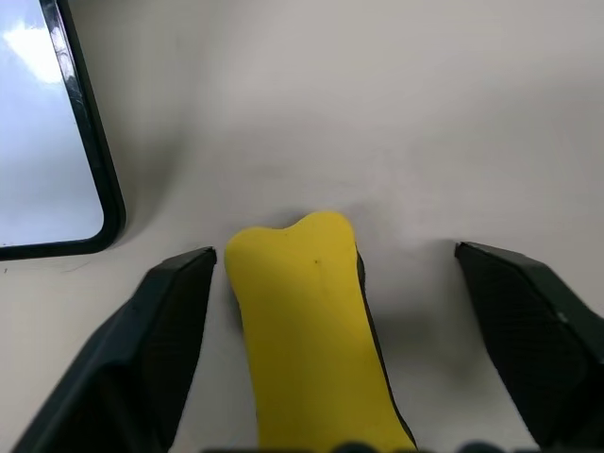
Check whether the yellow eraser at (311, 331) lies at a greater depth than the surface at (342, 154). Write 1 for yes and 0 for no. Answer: 0
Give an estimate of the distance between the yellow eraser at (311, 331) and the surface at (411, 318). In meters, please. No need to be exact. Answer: Somewhere around 0.03 m.
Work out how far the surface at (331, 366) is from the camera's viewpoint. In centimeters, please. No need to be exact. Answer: Its depth is about 9 cm.
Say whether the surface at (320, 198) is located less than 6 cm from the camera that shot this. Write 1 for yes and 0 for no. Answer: 0
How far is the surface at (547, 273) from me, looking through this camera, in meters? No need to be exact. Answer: About 0.07 m.
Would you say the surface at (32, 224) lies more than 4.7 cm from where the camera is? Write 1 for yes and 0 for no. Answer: 1
